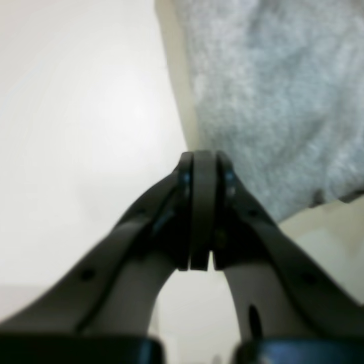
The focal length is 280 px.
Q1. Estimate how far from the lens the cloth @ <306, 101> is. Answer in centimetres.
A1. 18.9 cm.

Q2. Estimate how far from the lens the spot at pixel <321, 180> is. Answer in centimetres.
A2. 18.8 cm.

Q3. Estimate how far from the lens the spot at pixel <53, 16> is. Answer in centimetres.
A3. 14.9 cm.

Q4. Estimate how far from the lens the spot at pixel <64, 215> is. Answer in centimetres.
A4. 14.5 cm.

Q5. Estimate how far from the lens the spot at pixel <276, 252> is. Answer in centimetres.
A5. 6.8 cm.

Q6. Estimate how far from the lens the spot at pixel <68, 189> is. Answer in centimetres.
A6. 14.6 cm.

